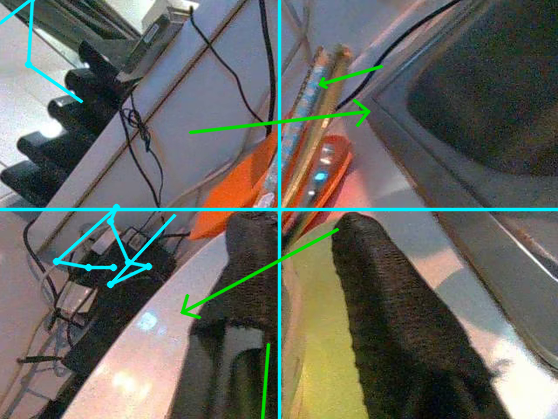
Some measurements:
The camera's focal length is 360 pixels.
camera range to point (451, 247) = 17.4 centimetres
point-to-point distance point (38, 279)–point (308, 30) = 61.9 centimetres
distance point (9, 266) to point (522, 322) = 74.3 centimetres
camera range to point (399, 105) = 36.8 centimetres
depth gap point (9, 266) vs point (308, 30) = 13.6 centimetres
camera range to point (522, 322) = 12.1 centimetres
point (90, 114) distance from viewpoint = 59.7 centimetres
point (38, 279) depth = 62.7 centimetres
